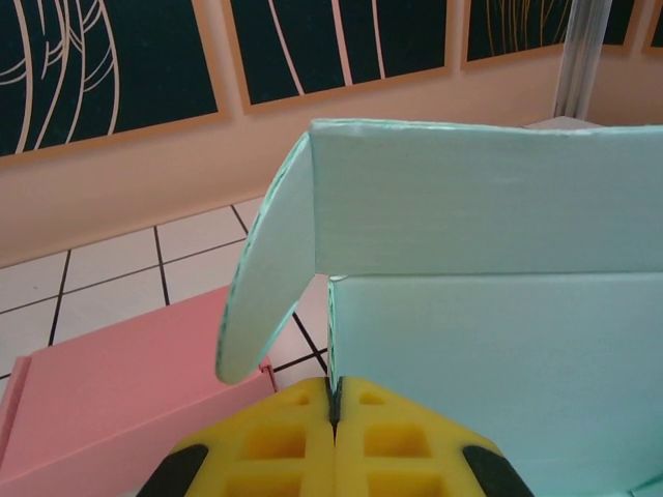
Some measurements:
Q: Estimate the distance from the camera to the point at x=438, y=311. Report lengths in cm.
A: around 10.7 cm
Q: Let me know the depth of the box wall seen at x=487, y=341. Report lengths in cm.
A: around 11.6 cm
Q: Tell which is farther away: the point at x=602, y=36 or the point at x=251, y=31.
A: the point at x=602, y=36
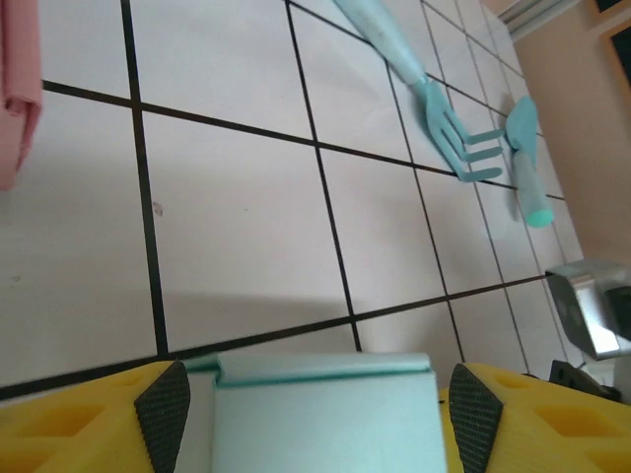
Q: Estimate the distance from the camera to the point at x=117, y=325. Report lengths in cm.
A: around 13.0 cm
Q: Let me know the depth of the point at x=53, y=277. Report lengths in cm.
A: around 12.1 cm
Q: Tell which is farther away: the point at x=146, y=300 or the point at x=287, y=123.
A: the point at x=287, y=123
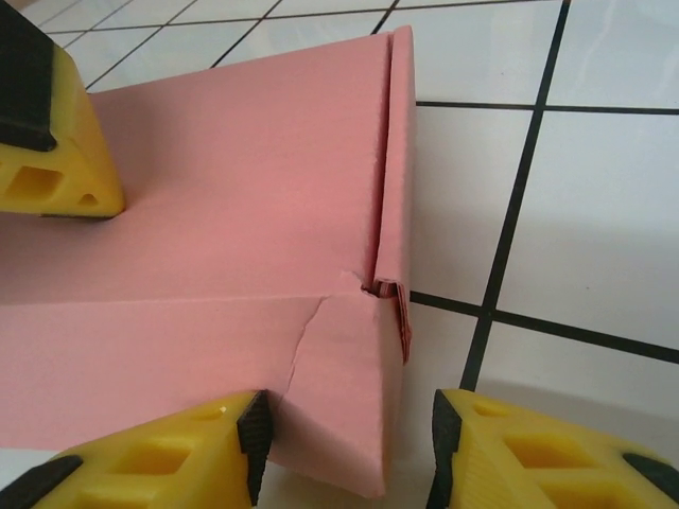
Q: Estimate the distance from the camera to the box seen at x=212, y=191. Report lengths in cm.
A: around 11.0 cm
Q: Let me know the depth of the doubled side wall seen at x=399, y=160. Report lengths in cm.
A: around 10.0 cm
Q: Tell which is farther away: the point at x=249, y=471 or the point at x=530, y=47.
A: the point at x=530, y=47
